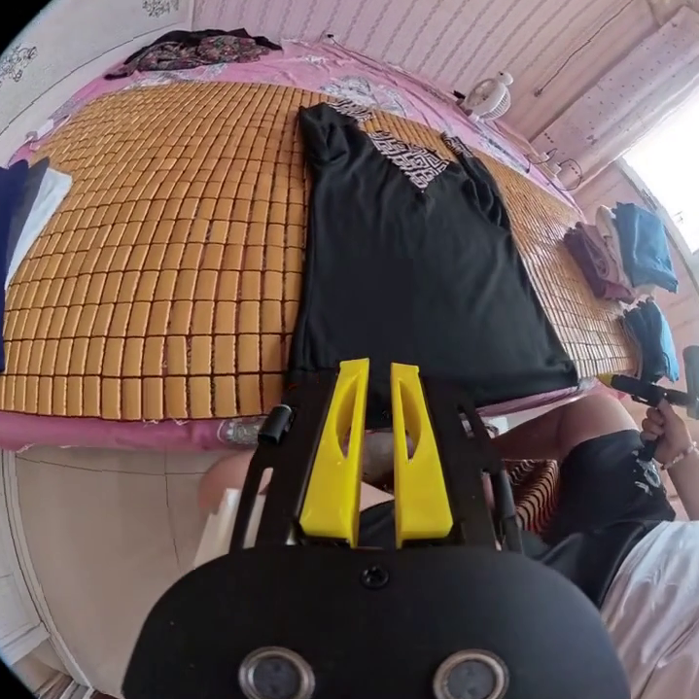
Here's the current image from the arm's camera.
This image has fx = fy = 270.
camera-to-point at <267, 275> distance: 0.36 m.
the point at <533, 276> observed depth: 0.61 m.
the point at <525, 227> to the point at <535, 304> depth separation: 0.19 m.
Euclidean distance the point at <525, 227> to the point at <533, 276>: 0.26 m.
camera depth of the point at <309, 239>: 0.41 m.
